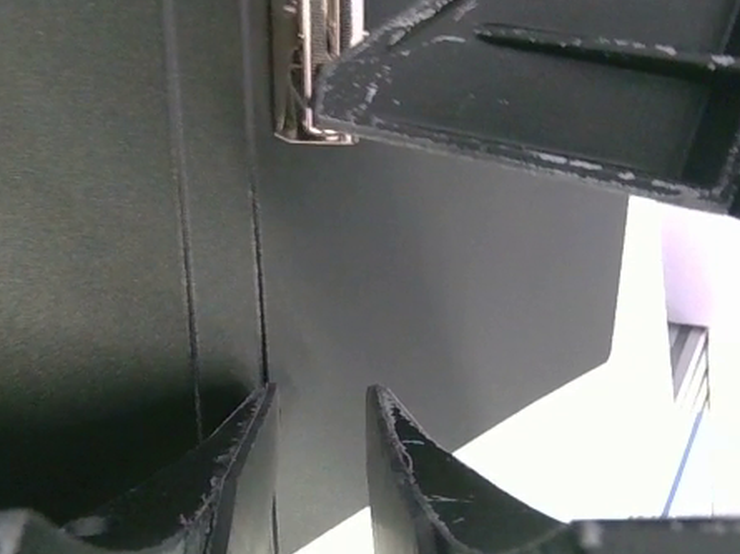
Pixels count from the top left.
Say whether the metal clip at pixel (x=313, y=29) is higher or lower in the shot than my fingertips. Higher.
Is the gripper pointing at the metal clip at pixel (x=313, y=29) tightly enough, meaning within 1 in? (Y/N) N.
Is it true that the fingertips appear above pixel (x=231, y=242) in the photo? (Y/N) N.
